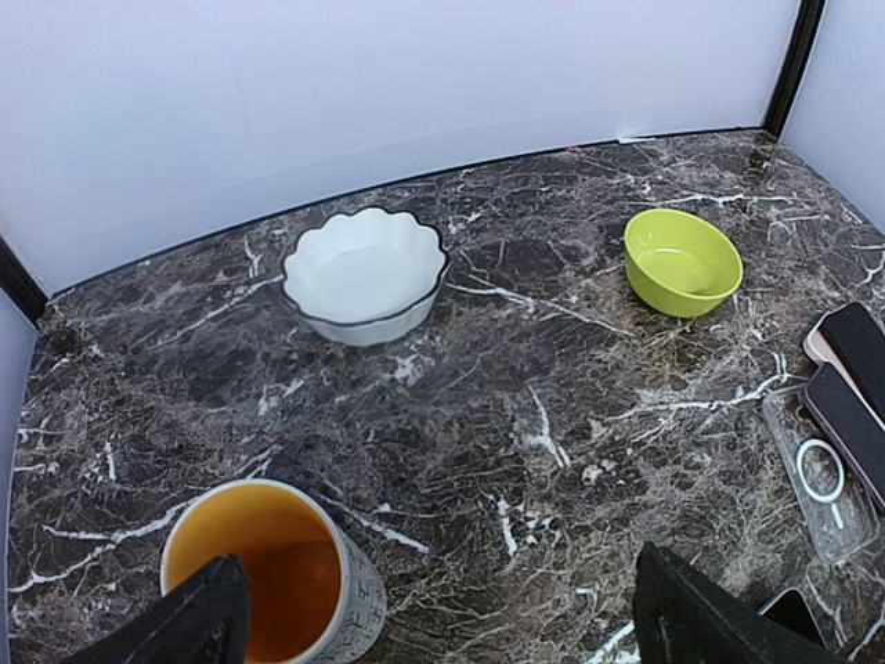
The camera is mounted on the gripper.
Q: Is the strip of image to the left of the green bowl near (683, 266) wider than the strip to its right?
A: yes
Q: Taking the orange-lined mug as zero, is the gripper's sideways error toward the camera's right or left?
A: right
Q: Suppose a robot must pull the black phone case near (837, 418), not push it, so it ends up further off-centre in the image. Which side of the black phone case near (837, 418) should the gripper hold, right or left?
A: right
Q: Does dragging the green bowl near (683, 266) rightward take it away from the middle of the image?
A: yes
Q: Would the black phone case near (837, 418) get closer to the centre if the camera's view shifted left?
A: no
